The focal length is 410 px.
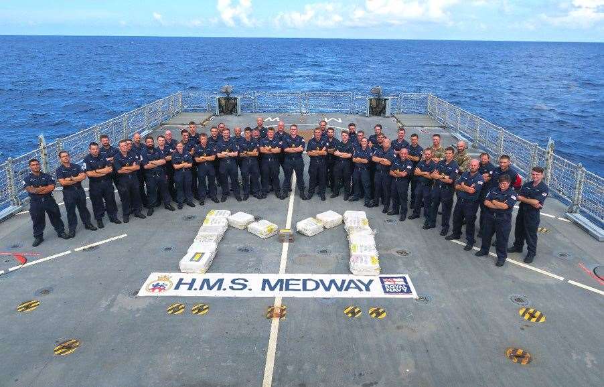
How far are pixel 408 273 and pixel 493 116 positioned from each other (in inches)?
1578

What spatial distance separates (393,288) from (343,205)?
14.6 feet

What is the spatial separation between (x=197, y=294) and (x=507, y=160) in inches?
278

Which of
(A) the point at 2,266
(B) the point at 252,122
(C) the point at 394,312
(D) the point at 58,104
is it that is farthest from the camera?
(D) the point at 58,104

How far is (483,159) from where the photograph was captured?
375 inches

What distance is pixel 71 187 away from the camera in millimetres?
9711

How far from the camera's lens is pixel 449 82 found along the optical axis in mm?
73938

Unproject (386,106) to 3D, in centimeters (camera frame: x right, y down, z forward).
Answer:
(469, -484, 2291)

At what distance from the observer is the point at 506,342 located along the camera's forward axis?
6285mm

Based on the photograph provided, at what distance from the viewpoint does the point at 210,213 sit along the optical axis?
1035 centimetres

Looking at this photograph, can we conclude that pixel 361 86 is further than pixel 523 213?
Yes

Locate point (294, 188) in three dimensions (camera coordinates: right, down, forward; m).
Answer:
(-0.22, -0.16, 13.21)

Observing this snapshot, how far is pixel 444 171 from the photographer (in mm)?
9680

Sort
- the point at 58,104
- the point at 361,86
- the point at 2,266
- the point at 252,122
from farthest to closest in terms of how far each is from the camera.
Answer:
the point at 361,86
the point at 58,104
the point at 252,122
the point at 2,266

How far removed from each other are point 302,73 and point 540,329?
76965mm

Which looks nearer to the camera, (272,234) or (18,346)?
(18,346)

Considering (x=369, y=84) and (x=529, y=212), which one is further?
(x=369, y=84)

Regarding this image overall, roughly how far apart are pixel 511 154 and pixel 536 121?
3110 cm

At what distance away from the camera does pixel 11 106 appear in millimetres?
46531

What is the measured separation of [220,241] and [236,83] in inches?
2470

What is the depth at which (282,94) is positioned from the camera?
24.6m

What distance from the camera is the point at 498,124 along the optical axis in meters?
38.6

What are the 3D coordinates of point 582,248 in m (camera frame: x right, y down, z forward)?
(6.24, 1.23, 9.21)
